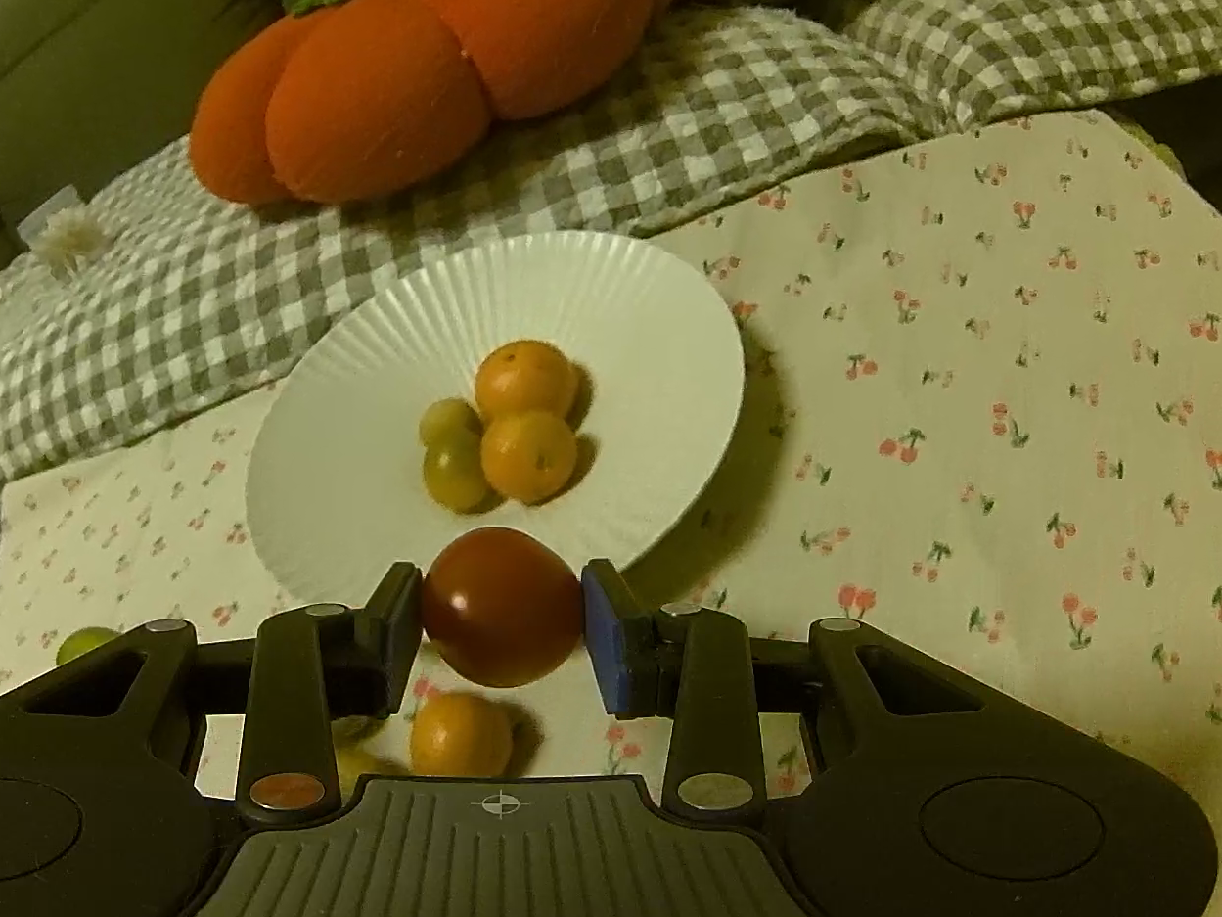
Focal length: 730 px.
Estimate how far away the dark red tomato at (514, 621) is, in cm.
13.4
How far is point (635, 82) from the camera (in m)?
0.396
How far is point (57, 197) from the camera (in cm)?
56.8
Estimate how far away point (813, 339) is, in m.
0.283
